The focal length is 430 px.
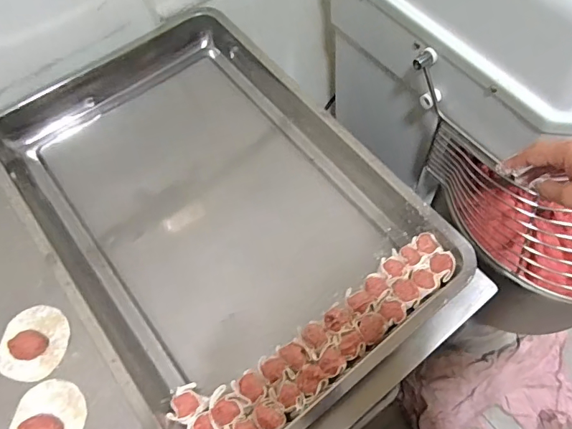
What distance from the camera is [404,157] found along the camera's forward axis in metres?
0.817

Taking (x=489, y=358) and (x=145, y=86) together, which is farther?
(x=489, y=358)

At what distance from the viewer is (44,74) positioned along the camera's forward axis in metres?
0.676

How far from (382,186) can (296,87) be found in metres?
0.197

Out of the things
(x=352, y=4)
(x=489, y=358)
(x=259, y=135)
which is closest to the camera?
(x=259, y=135)

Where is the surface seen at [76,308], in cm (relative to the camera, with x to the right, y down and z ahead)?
(-22.4, 10.3, 49.3)

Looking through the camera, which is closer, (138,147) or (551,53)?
(551,53)

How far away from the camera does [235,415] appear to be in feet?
1.458

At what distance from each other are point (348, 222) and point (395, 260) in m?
0.093

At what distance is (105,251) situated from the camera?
579mm

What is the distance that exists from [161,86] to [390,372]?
55.4 cm

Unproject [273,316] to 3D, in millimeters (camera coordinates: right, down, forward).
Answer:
(-14, 122, 519)

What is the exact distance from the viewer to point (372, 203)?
0.569 metres

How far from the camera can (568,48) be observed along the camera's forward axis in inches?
18.36

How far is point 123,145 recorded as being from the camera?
675 millimetres

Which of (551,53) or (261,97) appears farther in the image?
(261,97)

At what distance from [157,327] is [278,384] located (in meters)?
0.166

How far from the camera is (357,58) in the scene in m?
0.787

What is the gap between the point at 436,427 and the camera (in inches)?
42.74

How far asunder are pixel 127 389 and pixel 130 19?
532mm

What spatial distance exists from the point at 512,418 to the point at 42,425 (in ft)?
3.599

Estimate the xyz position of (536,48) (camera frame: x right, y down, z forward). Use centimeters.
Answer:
(30.1, -19.9, 50.0)

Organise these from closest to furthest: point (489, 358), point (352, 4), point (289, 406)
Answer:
1. point (289, 406)
2. point (352, 4)
3. point (489, 358)
